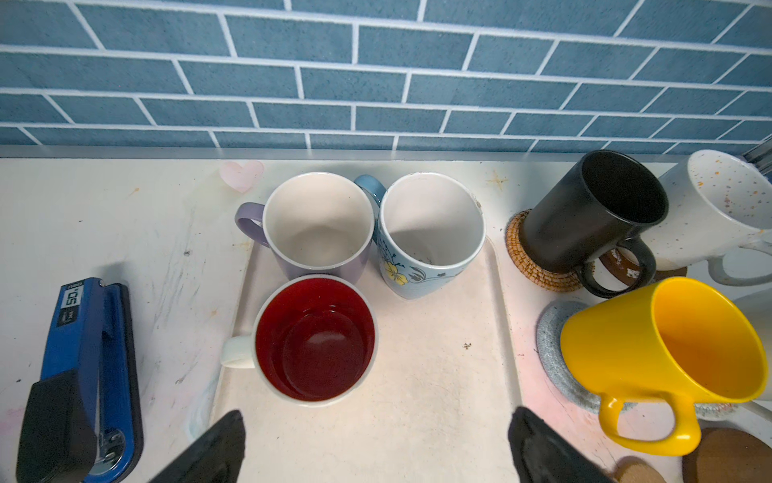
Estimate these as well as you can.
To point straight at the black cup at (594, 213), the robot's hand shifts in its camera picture up.
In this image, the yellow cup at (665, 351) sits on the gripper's right.
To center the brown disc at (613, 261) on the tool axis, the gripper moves 290 millimeters to the right and 56 millimeters down.
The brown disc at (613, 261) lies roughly 373 millimeters from the fingertips.
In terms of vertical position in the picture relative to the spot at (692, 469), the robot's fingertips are further up.
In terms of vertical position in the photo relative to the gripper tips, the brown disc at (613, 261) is further up.
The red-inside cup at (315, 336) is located 178 millimeters from the end effector's fingertips.
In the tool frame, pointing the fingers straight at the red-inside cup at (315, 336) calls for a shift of 56 millimeters to the left and 88 millimeters down.
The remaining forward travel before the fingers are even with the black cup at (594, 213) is 168 millimeters.
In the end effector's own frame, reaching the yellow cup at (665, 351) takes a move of 196 millimeters to the right, 42 millimeters down and 74 millimeters forward.
